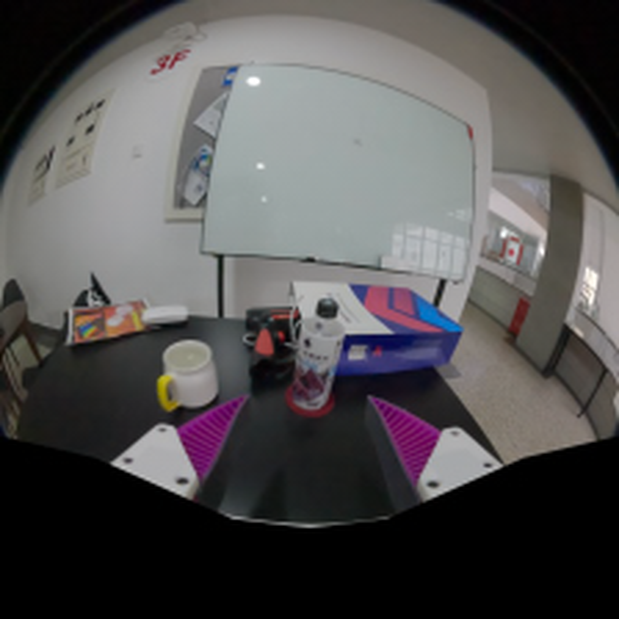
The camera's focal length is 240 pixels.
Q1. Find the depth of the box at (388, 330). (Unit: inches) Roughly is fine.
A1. Approx. 19 in

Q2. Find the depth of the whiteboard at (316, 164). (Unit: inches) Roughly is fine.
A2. Approx. 31 in

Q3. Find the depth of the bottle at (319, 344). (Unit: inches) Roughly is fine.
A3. Approx. 13 in

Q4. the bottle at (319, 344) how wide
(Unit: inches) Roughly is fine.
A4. Approx. 2 in

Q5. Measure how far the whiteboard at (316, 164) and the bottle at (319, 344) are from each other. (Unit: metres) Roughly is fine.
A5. Approx. 0.74 m

